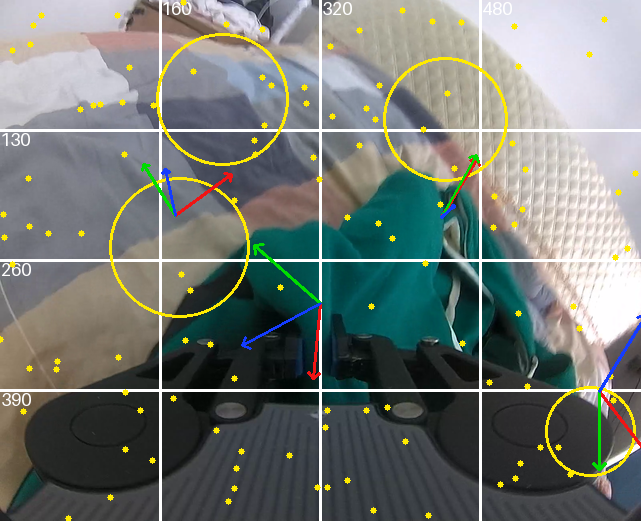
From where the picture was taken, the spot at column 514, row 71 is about 66.6 centimetres away.
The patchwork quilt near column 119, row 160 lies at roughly 19.1 centimetres from the camera.
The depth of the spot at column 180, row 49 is 38.6 centimetres.
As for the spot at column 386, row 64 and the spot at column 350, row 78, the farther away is the spot at column 386, row 64.
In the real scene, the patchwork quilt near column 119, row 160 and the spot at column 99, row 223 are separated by 6.8 centimetres, point to point.
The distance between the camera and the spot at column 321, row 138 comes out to 43.7 centimetres.
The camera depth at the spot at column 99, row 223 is 15.5 centimetres.
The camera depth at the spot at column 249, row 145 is 33.0 centimetres.
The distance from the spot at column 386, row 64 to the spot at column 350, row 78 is 29.3 centimetres.
